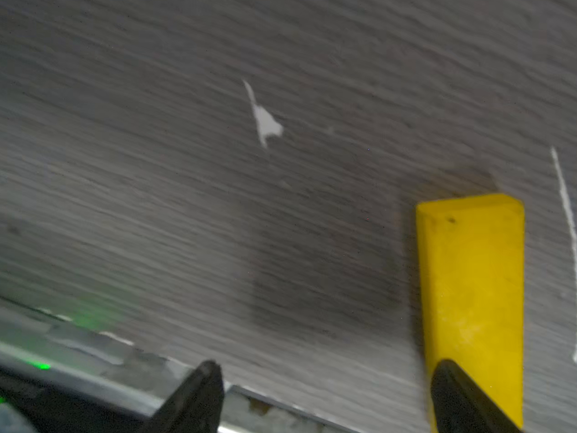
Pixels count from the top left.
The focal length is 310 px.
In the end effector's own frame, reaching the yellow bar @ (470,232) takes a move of 4.3 cm right, 4.2 cm up and 1.4 cm forward.
